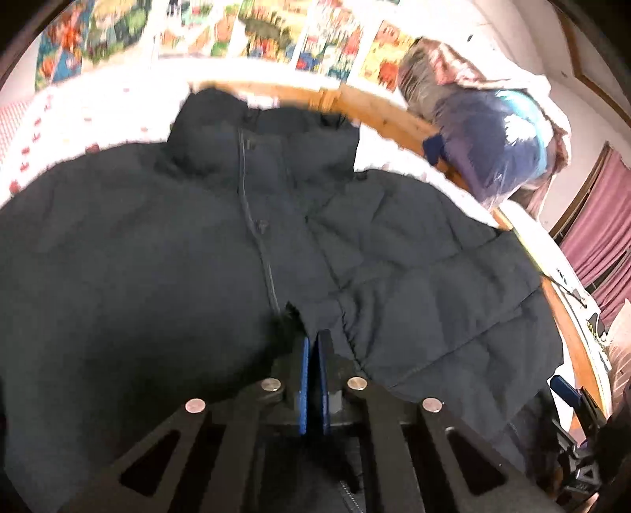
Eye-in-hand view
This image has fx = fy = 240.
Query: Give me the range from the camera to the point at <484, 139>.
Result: 33.7 cm
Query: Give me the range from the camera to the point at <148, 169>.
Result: 14.8 cm
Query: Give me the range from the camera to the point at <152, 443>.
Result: 4.6 cm
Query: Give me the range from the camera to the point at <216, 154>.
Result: 18.1 cm
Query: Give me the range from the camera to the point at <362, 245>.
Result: 21.0 cm
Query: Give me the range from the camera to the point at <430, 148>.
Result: 46.1 cm
